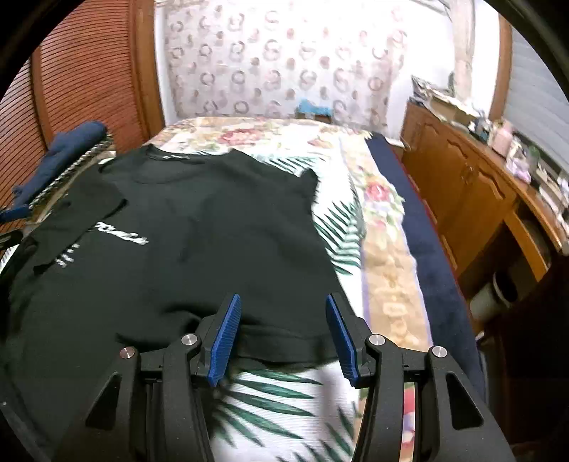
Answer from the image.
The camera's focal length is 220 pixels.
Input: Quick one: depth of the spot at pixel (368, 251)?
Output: Roughly 49.8cm.
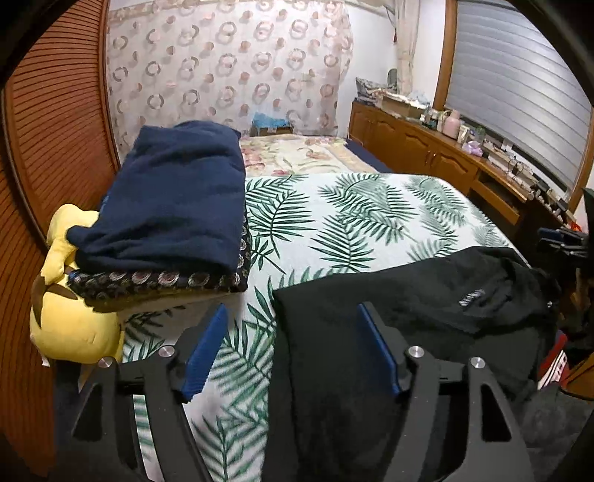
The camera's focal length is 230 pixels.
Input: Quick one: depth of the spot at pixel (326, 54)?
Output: Roughly 149.1cm.
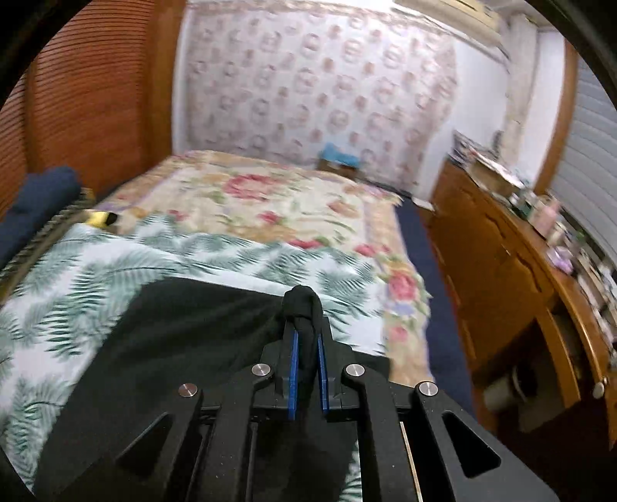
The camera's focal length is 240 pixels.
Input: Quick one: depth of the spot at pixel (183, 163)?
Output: Roughly 107.8cm.
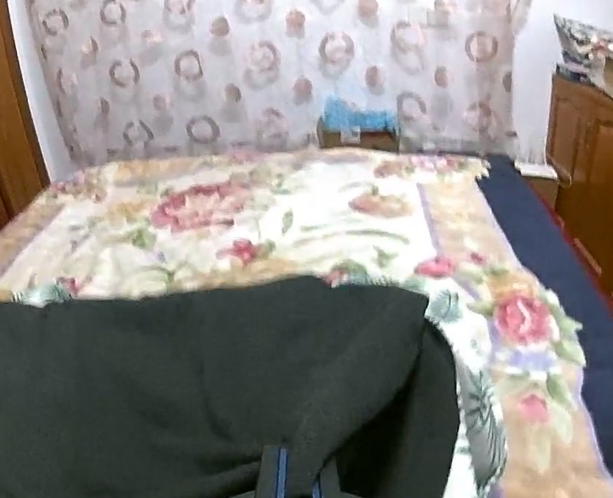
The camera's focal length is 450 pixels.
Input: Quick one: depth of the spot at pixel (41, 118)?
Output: Roughly 199.1cm.
